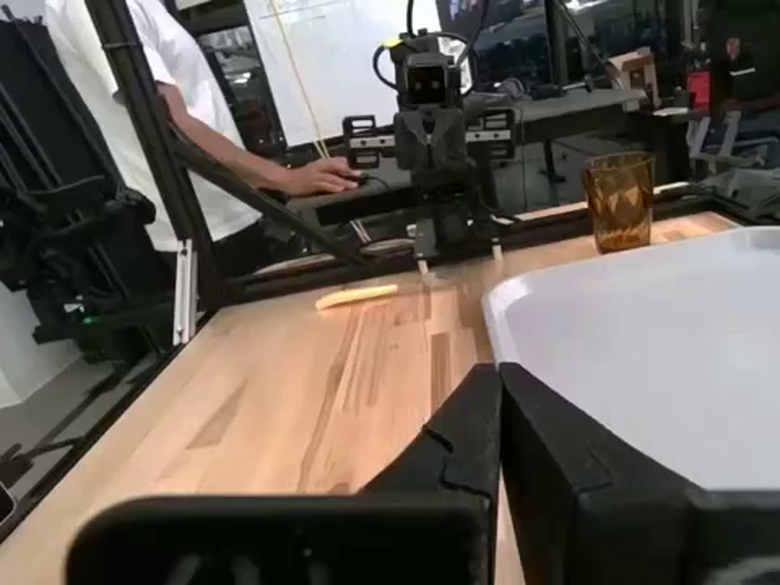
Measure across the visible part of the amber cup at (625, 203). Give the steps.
True size ≈ 7.6 cm
Edges: (587, 203), (650, 203)
Size in the image = 650 - 587 = 63 px
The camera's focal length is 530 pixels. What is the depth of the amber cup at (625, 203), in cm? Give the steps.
Depth = focal length · true size / size in the image = 530 · 7.6 / 63 = 63.9 cm
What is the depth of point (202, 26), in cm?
306.7
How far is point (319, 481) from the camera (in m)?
0.373
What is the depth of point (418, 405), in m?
0.438
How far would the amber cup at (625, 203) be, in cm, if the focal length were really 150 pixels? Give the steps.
Depth = focal length · true size / size in the image = 150 · 7.6 / 63 = 18.1 cm
